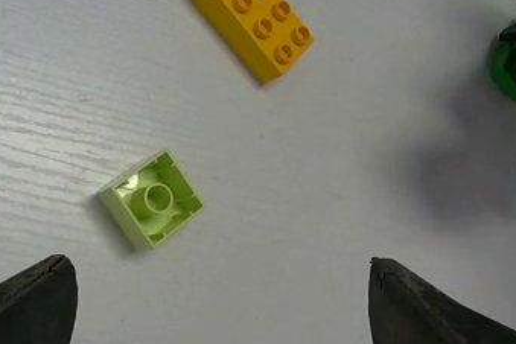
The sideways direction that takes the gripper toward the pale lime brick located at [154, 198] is left.
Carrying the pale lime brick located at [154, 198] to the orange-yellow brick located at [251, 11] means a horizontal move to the right in the frame.
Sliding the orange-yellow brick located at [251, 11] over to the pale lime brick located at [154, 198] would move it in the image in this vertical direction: down.
